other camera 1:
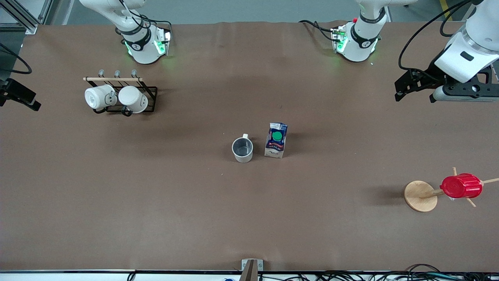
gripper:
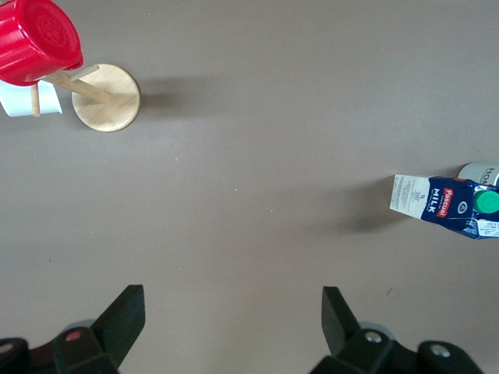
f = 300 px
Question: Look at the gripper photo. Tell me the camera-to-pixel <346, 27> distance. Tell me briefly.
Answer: Roughly 57.0 cm.

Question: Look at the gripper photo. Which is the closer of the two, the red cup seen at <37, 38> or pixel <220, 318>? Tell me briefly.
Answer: It looks like the red cup seen at <37, 38> is nearer.

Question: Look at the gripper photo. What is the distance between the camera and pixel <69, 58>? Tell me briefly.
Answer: 31.3 cm, roughly.

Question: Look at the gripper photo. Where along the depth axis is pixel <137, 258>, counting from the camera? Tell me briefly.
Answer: Close to 61.6 cm.

